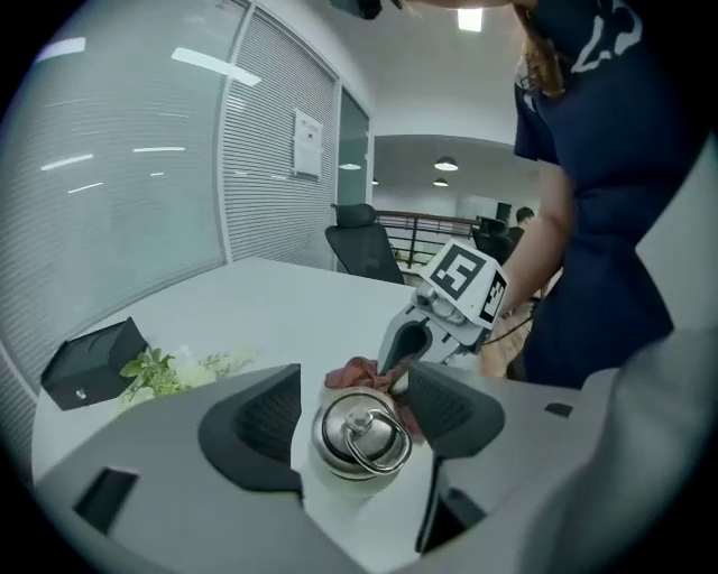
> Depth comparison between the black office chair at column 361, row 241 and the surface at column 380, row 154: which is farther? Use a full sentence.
Ranking the black office chair at column 361, row 241 and the surface at column 380, row 154 by depth, the farther comes out as the surface at column 380, row 154.
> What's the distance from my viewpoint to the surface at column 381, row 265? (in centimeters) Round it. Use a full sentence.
The distance between the lens and the surface at column 381, row 265 is 104 centimeters.
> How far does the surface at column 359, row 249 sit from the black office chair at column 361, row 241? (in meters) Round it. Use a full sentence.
The distance separating the black office chair at column 361, row 241 and the surface at column 359, row 249 is roughly 0.06 meters.
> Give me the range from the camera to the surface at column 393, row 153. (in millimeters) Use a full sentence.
The surface at column 393, row 153 is at a depth of 2440 millimeters.
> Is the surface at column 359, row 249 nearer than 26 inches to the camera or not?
no
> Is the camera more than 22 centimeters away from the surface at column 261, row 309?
yes
